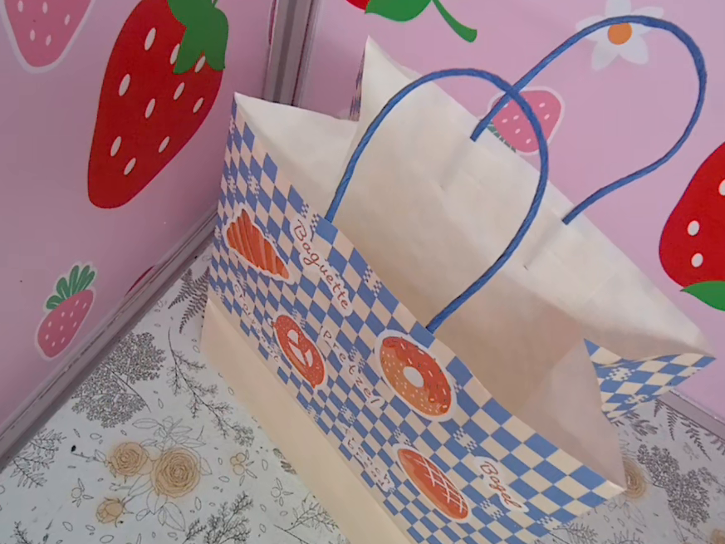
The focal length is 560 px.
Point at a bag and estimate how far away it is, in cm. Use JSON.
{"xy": [433, 395], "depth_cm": 28.1}
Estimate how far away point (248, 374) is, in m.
0.465
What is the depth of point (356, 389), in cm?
33.3
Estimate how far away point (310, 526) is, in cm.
45.9
